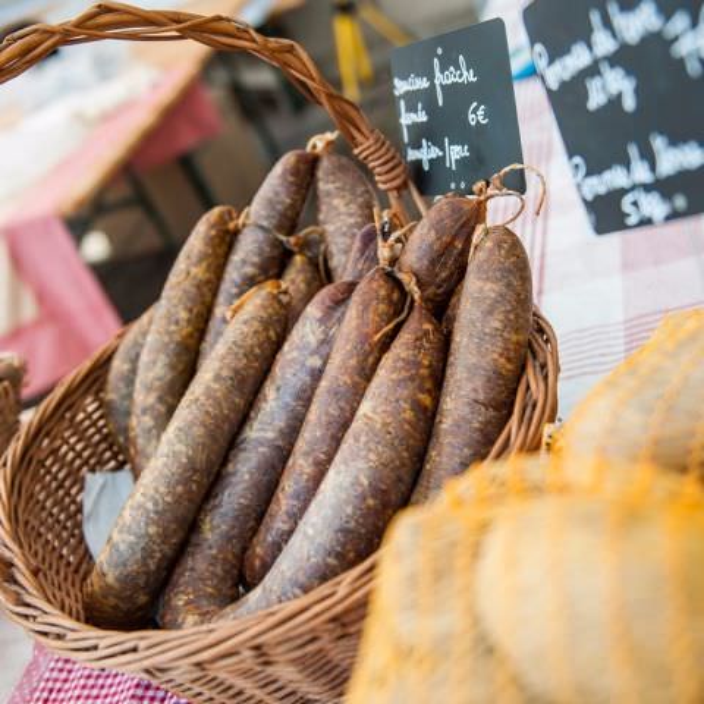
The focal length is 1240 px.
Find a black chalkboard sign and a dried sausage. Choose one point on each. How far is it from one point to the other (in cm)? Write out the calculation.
Black chalkboard sign: pixel (458, 109), depth ≈ 65.3 cm
Dried sausage: pixel (185, 464), depth ≈ 64.3 cm
Difference across the image ≈ 23.4 cm
Depth difference = 65.3 - 64.3 = 1.0 cm
Straight-line distance = sqrt(difference across the image^2 + depth difference^2) = sqrt(23.4^2 + 1.0^2) = 23.4 cm
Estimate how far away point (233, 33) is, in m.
0.646
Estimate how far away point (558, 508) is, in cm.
41.5
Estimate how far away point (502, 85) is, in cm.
62.6
